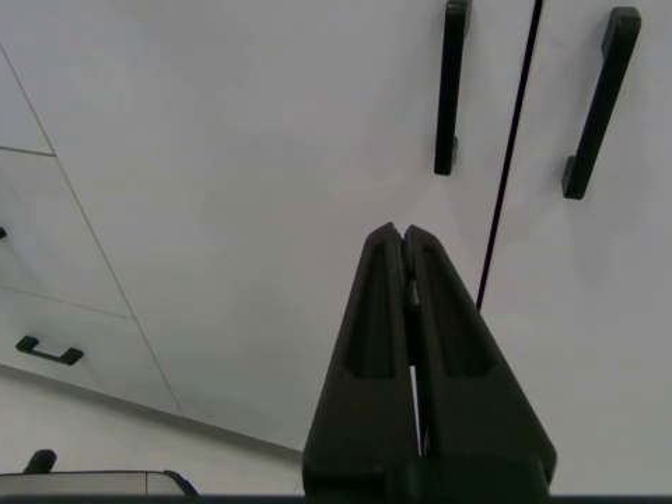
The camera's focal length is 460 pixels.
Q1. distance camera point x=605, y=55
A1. 0.181 meters

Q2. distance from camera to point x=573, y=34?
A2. 0.201 meters

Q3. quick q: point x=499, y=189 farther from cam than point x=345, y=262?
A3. no

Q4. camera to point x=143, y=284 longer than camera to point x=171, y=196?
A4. yes

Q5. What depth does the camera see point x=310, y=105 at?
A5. 0.294 meters

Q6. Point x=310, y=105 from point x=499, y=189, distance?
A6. 0.132 meters

